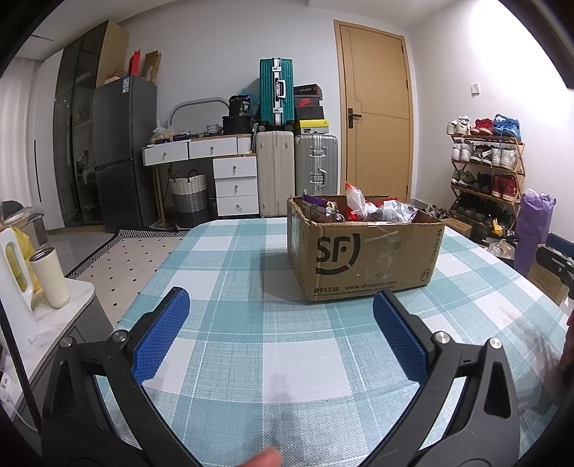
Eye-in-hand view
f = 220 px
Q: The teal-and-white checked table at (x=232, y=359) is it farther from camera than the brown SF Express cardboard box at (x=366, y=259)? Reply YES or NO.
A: NO
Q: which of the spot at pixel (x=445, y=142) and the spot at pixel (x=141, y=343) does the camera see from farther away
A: The spot at pixel (x=445, y=142)
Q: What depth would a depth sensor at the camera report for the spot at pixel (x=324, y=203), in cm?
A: 28.8 cm
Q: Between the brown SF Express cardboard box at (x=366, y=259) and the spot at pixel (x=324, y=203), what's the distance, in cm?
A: 9.2 cm
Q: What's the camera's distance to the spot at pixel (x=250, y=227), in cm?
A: 55.3 cm
